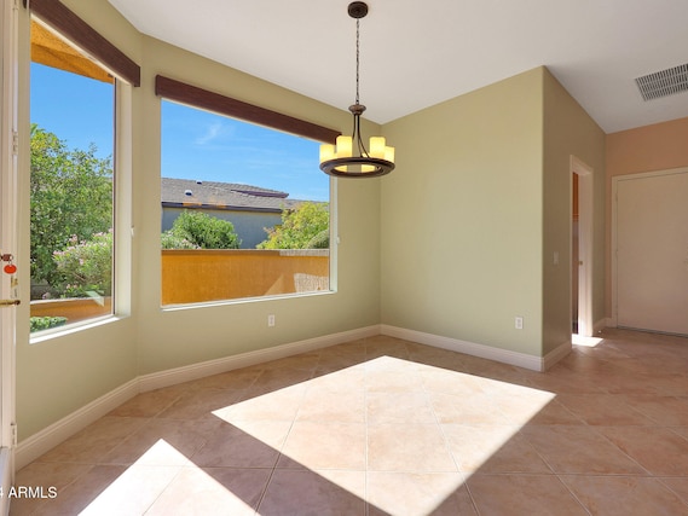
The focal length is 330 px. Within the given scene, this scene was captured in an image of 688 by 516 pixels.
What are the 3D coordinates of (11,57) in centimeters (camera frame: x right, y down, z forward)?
(-151, -91, 157)

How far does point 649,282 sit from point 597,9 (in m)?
3.78

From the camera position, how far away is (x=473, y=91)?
344 centimetres

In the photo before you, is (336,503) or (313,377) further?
(313,377)

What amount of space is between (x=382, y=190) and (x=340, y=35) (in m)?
2.06

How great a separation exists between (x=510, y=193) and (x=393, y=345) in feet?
6.88

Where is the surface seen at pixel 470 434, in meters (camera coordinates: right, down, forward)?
(0.78, 1.07, 1.99)

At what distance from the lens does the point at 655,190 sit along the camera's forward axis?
14.1 feet

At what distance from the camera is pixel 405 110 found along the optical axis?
13.1ft

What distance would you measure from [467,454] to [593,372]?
1.99 metres

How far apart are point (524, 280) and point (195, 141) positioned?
3265mm

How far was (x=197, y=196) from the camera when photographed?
9.86 ft

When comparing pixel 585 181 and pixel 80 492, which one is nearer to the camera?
pixel 80 492

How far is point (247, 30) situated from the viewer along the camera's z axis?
8.50 ft

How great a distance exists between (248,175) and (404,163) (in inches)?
76.2

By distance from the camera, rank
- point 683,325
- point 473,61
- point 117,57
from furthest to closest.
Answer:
point 683,325 → point 473,61 → point 117,57

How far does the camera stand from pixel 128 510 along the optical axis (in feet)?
4.77

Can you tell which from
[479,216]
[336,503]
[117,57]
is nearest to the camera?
[336,503]

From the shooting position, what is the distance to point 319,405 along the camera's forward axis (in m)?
2.41

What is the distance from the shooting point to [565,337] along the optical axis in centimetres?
345

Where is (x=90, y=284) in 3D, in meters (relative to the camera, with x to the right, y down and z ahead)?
(-1.72, 0.18, 2.34)

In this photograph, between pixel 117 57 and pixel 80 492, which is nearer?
pixel 80 492

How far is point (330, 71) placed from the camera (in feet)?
10.4
